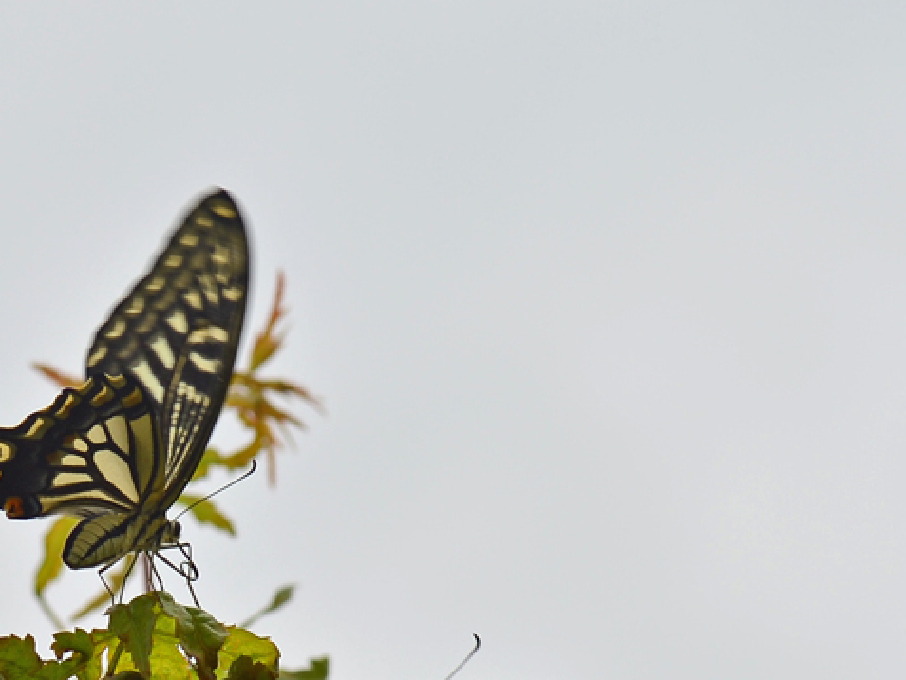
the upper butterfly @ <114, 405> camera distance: 27.3 cm.
